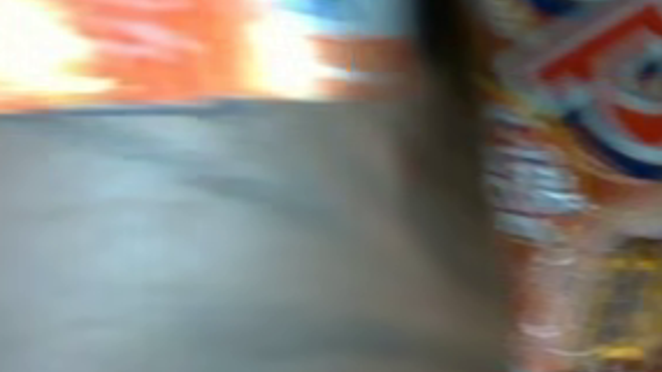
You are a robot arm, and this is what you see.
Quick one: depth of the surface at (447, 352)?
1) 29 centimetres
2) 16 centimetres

2)

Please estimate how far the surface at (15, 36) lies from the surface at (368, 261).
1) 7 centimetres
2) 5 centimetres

1)

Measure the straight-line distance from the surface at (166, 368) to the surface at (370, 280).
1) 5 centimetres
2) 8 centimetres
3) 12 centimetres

1)

